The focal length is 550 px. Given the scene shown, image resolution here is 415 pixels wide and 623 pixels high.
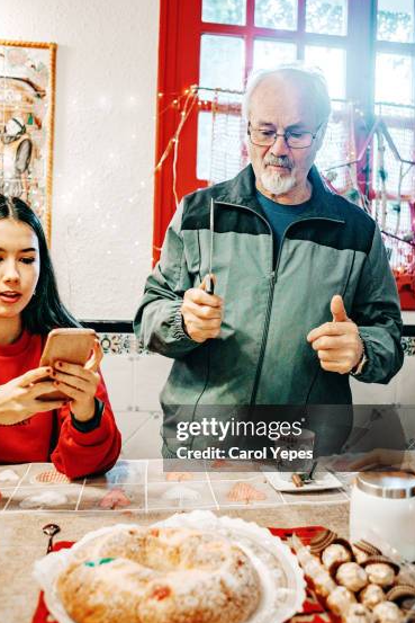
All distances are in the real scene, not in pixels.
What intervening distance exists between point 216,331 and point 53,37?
48.9 inches

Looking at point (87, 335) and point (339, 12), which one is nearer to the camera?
point (87, 335)

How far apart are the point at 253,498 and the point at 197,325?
0.39 metres

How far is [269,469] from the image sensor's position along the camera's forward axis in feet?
3.18

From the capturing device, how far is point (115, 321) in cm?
183

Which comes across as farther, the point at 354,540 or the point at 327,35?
the point at 327,35

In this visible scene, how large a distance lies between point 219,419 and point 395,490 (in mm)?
732

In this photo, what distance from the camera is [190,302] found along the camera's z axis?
3.68ft

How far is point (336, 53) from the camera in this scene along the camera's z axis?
2005mm

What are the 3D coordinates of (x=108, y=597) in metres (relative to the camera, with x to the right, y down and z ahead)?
(-0.09, 0.27, 0.52)

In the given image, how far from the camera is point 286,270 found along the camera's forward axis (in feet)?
4.45

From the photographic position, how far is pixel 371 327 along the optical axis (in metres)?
1.29

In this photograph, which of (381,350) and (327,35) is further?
(327,35)

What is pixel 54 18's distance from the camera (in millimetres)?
1799

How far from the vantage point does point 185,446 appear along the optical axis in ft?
4.63

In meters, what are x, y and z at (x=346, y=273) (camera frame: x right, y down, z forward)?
(0.34, -0.09, 1.37)

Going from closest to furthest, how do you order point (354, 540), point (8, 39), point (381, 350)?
point (354, 540)
point (381, 350)
point (8, 39)

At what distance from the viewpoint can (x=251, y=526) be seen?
735 millimetres

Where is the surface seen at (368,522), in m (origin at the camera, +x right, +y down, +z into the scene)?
(0.20, 0.26, 0.68)

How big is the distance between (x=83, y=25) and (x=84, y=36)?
0.12ft

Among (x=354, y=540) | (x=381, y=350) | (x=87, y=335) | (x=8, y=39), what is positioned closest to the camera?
(x=354, y=540)

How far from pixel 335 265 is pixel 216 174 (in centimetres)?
66

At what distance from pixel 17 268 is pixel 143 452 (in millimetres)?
995
